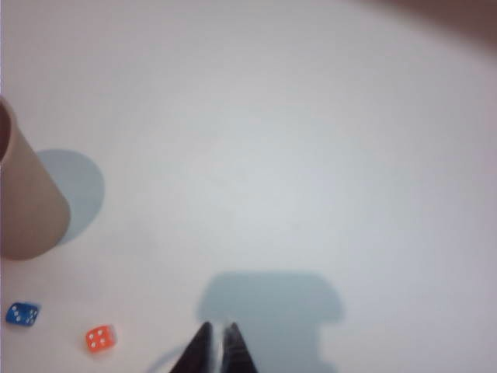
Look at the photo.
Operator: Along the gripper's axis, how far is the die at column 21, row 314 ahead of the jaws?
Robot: About 70 millimetres along the axis.
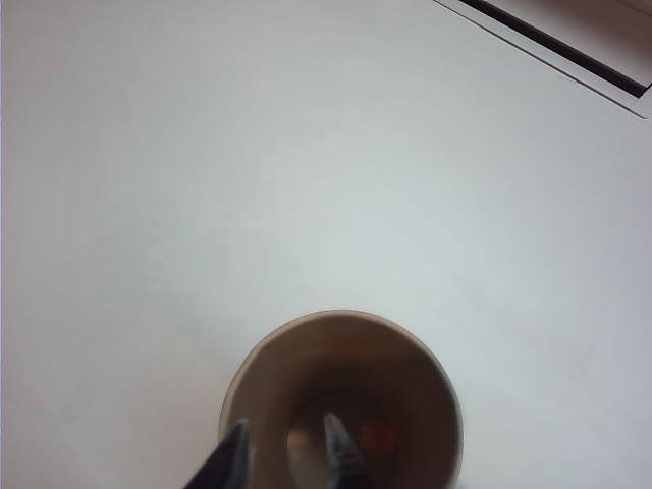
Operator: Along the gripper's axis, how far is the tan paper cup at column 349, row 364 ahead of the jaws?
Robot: About 83 millimetres along the axis.
